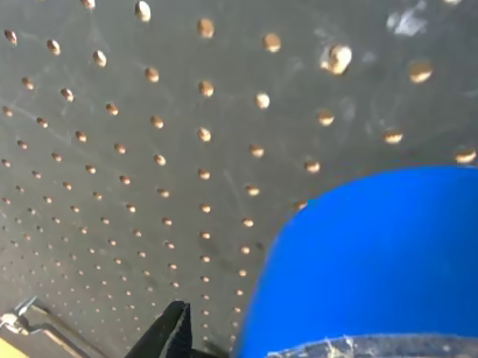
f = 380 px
Operator: Alignment to the pegboard located at column 112, row 119, two components please: lateral and vertical. [centimetres]
Robot: 5 cm to the left and 3 cm up
Operator: After a 5 cm push forward along its pointing axis, is the end effector still shy of the pegboard located at column 112, row 119? True or false?
Robot: true
